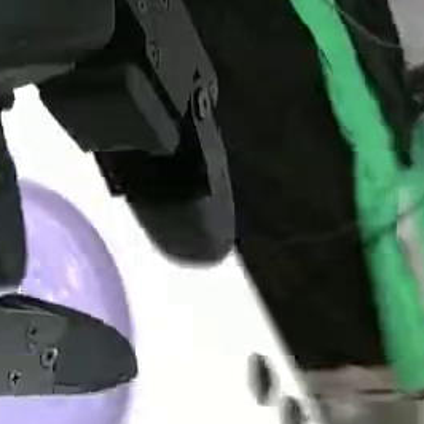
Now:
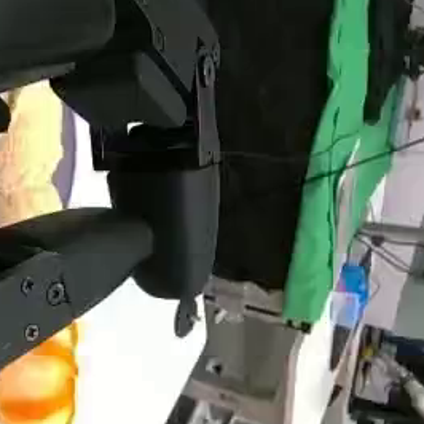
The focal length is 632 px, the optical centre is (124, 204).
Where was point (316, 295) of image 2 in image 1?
[421, 356]
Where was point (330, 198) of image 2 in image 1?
[396, 253]
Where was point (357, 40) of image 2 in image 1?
[359, 95]
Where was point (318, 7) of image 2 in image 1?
[308, 80]
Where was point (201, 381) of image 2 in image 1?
out of view
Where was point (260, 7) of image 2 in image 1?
[255, 99]
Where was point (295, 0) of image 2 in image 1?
[285, 82]
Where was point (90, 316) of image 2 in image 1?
out of view
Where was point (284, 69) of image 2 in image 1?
[300, 146]
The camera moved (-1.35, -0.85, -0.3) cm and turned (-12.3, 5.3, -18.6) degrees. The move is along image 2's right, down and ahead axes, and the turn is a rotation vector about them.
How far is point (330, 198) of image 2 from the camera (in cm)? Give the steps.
In image 1: (396, 253)
Lens distortion: small
Without the rotation = (396, 253) rotated by (12.3, -5.3, 18.6) degrees = (321, 192)
Shift in x = 321 - 330 = -9 px, too small to triangulate
Depth by eye ≈ 100.2 cm
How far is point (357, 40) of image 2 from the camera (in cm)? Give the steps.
In image 1: (359, 95)
Lens distortion: small
Without the rotation = (359, 95) rotated by (12.3, -5.3, 18.6) degrees = (349, 31)
Shift in y = 31 - 40 = -9 px, too small to triangulate
Depth by eye ≈ 100.0 cm
